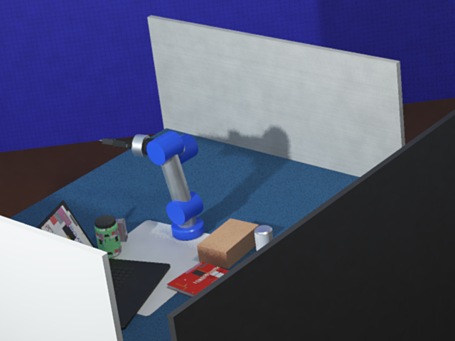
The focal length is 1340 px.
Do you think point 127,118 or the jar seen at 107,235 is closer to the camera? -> the jar seen at 107,235
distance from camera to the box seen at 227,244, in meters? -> 4.02m
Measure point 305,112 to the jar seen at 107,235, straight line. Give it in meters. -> 0.83m
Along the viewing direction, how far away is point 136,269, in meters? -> 4.04m
